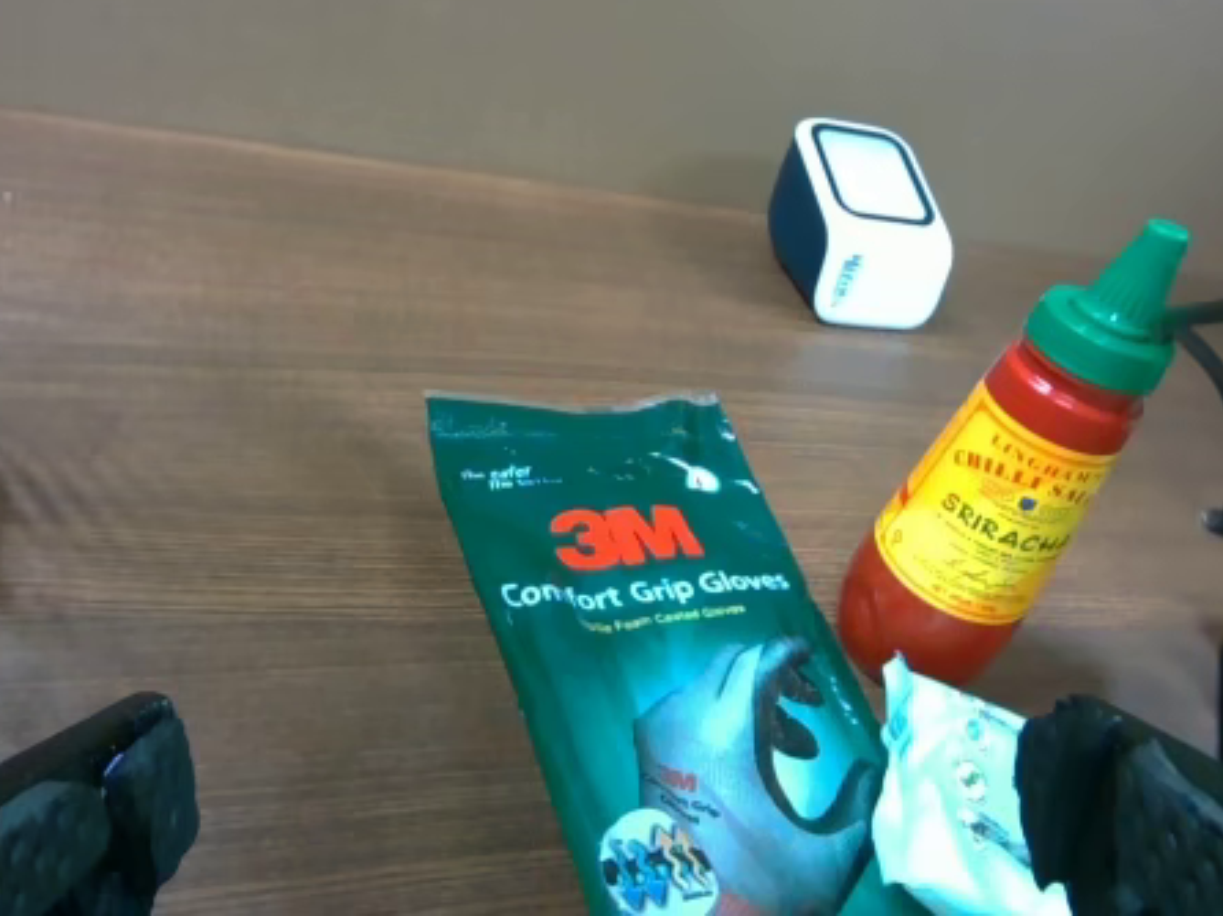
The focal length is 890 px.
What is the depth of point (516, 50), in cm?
56.8
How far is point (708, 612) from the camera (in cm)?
31.9
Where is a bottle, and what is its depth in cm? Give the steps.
Position in the image: (974, 530)
Edge pixels: (898, 650), (1170, 222)
Apparent size = √((1170 - 898)² + (650 - 222)²) = 507 px
True size ≈ 16.5 cm
Depth = focal length · true size / apparent size = 890 · 16.5 / 507 = 29.0 cm
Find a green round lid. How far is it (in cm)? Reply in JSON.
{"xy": [1095, 327], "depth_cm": 25.6}
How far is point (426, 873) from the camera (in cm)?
24.7
